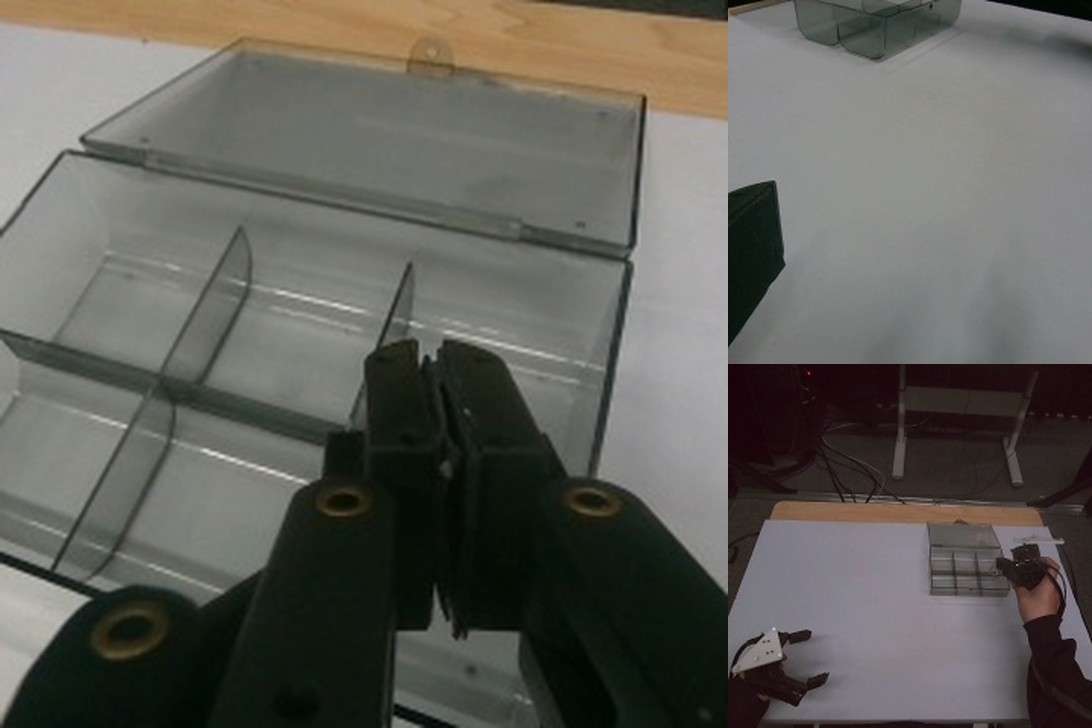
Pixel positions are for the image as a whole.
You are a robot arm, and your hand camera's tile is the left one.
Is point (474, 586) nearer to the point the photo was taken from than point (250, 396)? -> yes
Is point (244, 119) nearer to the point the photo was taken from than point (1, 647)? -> no
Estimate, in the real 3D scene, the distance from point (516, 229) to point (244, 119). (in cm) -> 14.9 cm
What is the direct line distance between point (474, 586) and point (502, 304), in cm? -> 14.3 cm
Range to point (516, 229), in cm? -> 18.6 cm
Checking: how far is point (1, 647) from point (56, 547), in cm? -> 2.9 cm
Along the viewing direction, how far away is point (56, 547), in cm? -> 19.2 cm
